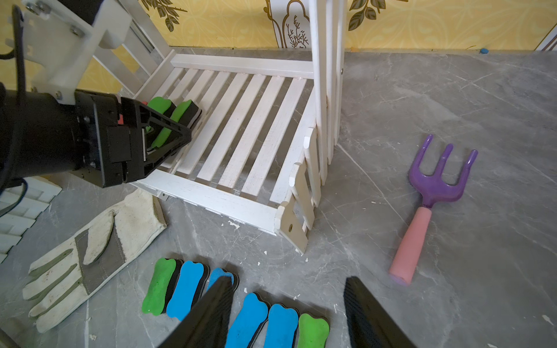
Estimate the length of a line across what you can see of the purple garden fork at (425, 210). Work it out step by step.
True span ≈ 21.4 cm
Edge pixels: (399, 283), (450, 144)
Span in pixels = sqrt((450 - 399)^2 + (283 - 144)^2) = 148 px
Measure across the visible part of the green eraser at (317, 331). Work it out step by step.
True span ≈ 3.6 cm
Edge pixels: (299, 330), (329, 332)
Span in pixels = sqrt((329 - 299)^2 + (332 - 330)^2) = 30 px
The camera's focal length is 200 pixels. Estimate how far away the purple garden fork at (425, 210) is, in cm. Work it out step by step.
Depth = focal length * true span / span in pixels = 200 * 21.4 / 148 = 28.9 cm
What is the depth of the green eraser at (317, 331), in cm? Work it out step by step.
Depth = focal length * true span / span in pixels = 200 * 3.6 / 30 = 24.0 cm
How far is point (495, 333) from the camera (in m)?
0.222
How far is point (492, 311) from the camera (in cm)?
23.0
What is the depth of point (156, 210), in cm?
37.0
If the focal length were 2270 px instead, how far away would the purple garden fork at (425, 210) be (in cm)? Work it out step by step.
Depth = focal length * true span / span in pixels = 2270 * 21.4 / 148 = 328.2 cm
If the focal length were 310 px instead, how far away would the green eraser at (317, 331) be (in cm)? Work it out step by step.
Depth = focal length * true span / span in pixels = 310 * 3.6 / 30 = 37.2 cm
